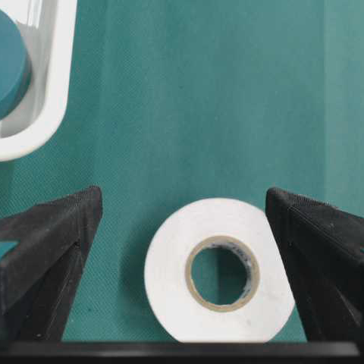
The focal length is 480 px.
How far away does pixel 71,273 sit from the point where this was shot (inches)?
roughly 5.5 in
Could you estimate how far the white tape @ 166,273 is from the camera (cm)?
roughly 23.4 cm
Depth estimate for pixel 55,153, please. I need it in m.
roughly 0.265 m
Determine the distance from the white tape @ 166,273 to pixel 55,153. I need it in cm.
roughly 9.2 cm
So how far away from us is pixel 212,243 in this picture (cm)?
roughly 24.3 cm
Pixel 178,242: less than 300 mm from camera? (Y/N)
Y
